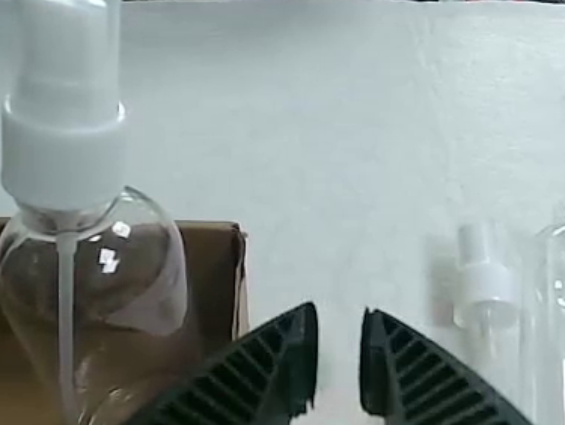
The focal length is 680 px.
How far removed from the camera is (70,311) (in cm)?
15.5

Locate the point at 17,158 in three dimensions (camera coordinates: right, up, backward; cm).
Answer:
(-5.0, 1.0, -13.6)

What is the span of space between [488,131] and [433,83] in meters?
0.05

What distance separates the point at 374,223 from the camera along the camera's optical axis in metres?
0.28

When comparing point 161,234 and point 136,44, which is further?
point 136,44

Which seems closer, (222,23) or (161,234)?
(161,234)

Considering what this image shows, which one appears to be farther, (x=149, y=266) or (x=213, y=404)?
(x=149, y=266)

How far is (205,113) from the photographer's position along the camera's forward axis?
34.2cm

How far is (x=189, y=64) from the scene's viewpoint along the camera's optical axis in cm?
37.3

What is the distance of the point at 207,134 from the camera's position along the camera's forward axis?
1.082 ft

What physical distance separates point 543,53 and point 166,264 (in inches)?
11.56

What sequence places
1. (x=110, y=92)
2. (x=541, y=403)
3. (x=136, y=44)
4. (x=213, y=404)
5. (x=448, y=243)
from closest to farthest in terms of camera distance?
(x=213, y=404), (x=110, y=92), (x=541, y=403), (x=448, y=243), (x=136, y=44)

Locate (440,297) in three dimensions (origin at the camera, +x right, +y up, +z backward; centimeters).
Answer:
(6.0, -3.3, -25.5)

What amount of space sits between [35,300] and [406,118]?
0.23 m

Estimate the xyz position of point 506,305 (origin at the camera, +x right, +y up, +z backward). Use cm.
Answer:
(8.4, -3.5, -24.6)

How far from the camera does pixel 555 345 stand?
0.24 m

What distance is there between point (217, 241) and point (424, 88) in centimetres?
18.8

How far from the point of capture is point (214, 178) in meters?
0.31

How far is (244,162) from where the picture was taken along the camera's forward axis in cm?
31.5

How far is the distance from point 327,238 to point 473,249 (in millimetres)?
60

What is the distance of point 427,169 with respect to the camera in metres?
0.31

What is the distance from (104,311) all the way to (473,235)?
16.1cm

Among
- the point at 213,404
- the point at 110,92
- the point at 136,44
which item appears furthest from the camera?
the point at 136,44
